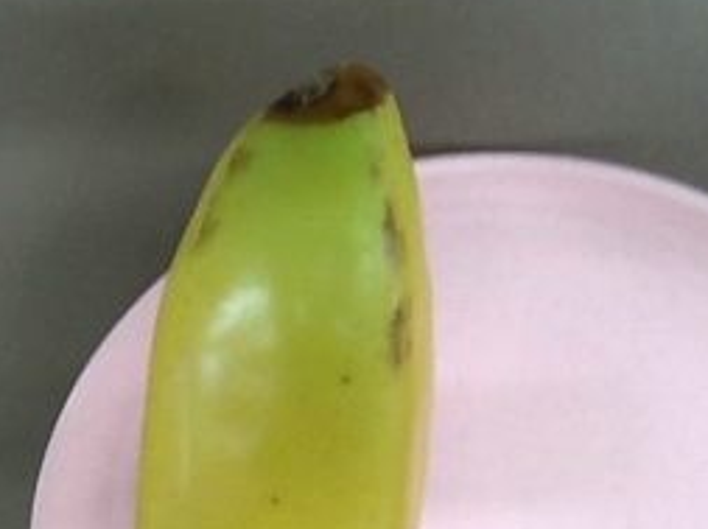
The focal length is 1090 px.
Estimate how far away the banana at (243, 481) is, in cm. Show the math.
Physical size ≈ 3.6 cm
Edges: (138, 473), (420, 495)
Size in the image = √((420 - 138)² + (495 - 473)²) = 283 px
Depth = focal length · physical size / size in the image = 1090 · 3.6 / 283 = 13.9 cm
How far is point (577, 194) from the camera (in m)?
0.213
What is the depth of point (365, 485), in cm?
13.0
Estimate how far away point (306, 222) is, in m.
0.126
